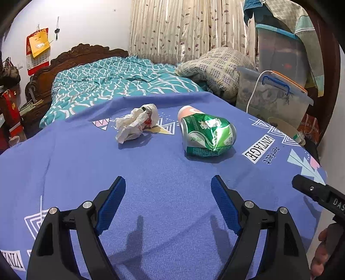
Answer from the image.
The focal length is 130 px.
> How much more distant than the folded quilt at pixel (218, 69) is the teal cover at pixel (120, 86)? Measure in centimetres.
16.6 cm
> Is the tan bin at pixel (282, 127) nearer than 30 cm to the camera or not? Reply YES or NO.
NO
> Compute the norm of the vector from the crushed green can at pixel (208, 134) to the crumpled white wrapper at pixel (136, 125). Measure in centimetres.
13.4 cm
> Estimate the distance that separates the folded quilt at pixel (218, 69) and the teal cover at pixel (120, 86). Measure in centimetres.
62.9 cm
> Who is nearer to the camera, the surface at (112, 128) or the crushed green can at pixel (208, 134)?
The crushed green can at pixel (208, 134)
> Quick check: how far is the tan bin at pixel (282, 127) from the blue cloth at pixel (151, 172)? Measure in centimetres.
65.6 cm
